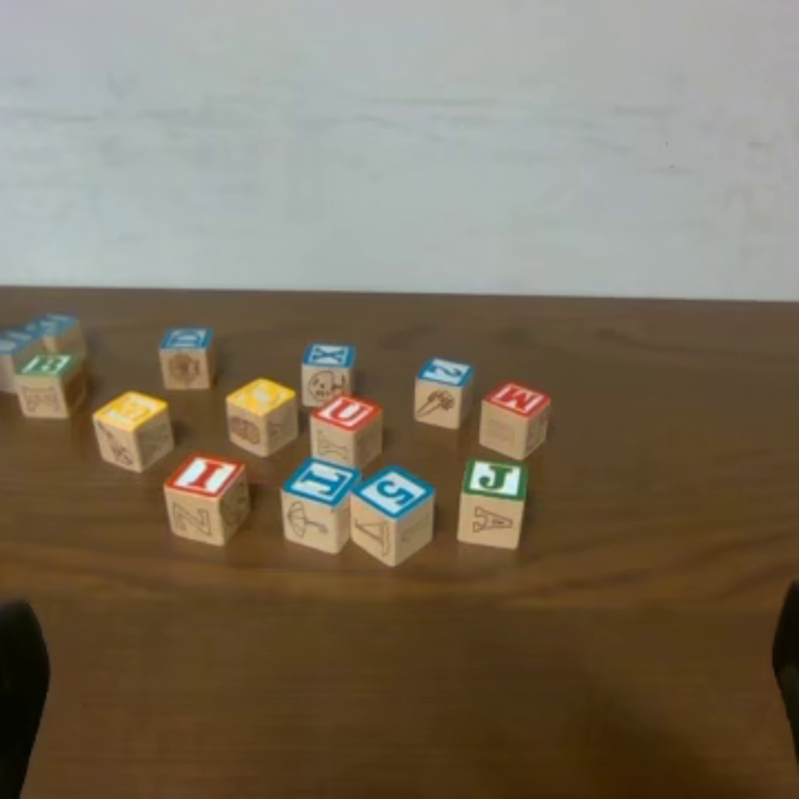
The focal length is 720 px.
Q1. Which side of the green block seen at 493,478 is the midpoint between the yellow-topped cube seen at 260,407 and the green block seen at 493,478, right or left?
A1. Left

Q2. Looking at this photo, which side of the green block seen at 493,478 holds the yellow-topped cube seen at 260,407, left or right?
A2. Left

